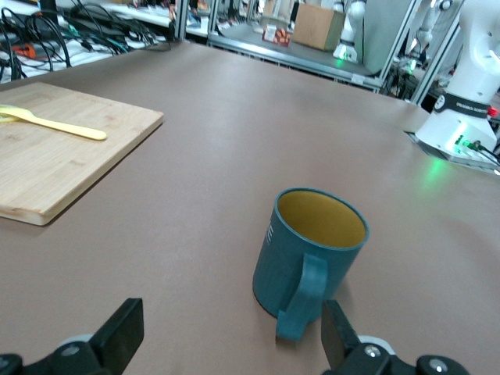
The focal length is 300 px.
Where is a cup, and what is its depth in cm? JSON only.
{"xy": [305, 215], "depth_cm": 28.8}
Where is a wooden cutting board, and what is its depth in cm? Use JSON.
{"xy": [49, 166], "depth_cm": 34.4}
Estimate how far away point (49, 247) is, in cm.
27.1
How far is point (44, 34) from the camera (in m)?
0.766
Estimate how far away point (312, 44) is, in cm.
255.5
